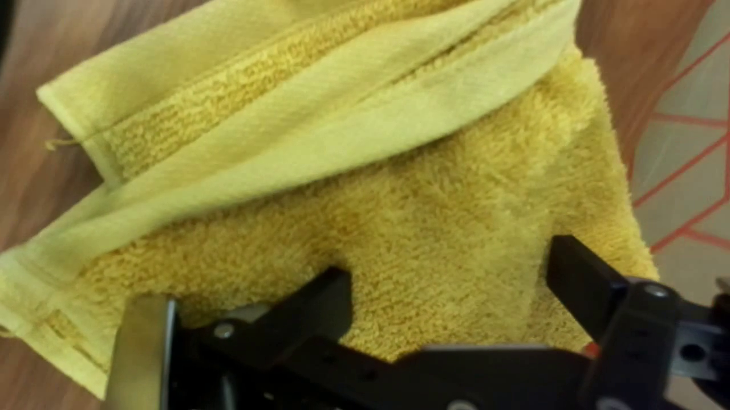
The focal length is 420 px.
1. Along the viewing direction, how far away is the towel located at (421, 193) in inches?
5.7
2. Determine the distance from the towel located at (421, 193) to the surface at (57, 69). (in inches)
4.4
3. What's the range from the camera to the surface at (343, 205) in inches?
5.4
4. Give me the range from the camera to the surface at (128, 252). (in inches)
4.7
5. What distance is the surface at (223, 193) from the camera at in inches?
4.6
